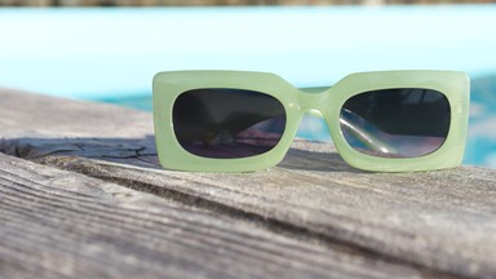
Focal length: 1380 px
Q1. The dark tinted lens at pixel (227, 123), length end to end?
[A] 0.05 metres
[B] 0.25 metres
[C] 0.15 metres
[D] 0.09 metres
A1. A

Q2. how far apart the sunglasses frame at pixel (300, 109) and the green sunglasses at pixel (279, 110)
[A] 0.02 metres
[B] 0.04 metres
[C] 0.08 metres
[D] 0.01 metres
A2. D

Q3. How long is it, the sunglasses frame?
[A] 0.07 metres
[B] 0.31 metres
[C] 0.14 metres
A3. C

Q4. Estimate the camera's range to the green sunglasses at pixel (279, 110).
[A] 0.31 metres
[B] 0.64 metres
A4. B

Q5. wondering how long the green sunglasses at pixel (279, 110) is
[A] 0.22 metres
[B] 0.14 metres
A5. B

